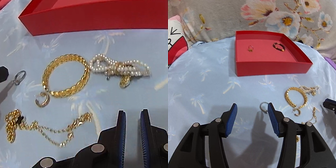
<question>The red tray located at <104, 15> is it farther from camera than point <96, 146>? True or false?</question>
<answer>True.</answer>
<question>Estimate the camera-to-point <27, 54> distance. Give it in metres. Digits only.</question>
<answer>0.257</answer>
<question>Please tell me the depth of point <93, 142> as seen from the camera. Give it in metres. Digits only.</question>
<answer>0.133</answer>
